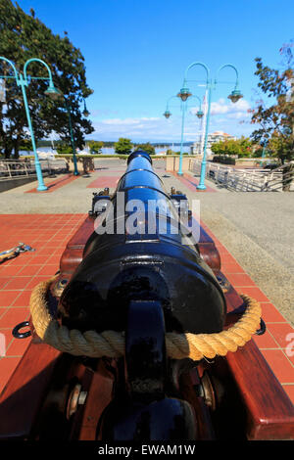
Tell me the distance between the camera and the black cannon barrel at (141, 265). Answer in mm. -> The depth is 981 millimeters.
